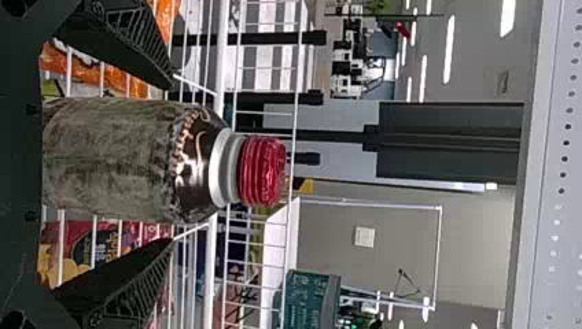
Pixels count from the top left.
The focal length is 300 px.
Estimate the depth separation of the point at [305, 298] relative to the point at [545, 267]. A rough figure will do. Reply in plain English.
About 1.0 meters.

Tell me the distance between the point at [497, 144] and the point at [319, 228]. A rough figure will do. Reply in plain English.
Just about 1.2 meters.

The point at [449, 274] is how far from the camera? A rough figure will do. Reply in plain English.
1.8 meters, roughly.

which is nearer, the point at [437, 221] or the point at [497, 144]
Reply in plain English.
That would be the point at [497, 144].

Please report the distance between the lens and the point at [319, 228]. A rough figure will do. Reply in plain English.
Its depth is about 2.0 meters.

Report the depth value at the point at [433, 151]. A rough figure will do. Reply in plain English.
It's 1.2 meters away.

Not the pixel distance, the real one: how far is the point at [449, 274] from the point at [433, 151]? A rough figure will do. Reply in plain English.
roughly 1.1 meters

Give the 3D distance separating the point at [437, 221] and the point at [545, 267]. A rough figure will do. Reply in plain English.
About 1.7 meters, straight-line.

